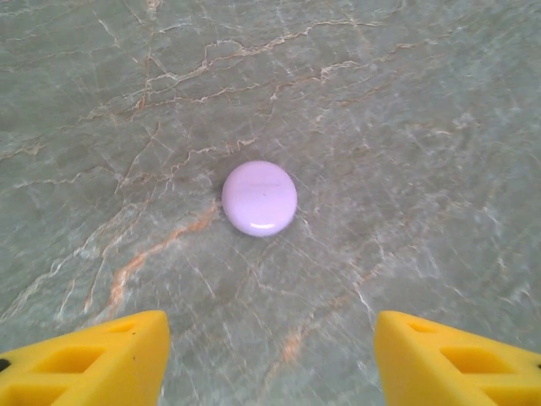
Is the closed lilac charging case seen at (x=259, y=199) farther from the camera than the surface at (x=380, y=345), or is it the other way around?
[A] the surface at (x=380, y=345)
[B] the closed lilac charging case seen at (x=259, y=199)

B

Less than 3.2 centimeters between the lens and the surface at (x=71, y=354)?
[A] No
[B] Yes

A

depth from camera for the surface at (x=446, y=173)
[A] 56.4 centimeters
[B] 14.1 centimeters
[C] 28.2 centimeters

C

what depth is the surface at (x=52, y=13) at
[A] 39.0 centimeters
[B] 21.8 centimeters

B

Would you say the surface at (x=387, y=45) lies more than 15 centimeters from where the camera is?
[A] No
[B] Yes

B

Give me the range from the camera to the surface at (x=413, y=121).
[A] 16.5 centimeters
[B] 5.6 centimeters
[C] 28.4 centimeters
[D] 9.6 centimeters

C

